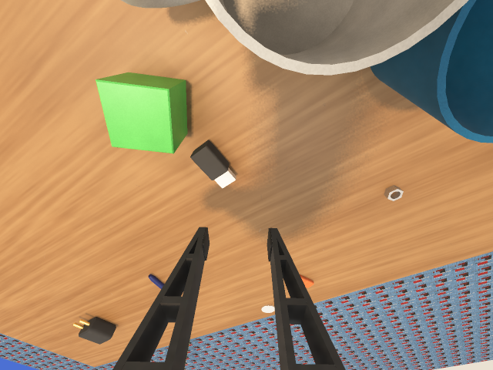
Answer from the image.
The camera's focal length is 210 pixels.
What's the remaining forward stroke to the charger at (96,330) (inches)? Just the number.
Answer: 1.7
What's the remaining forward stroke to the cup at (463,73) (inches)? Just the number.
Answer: 1.7
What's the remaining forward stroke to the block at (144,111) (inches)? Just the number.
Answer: 1.1
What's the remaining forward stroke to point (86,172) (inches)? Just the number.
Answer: 2.7
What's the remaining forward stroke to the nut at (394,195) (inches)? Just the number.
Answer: 2.6
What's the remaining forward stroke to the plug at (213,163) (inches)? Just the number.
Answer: 2.1
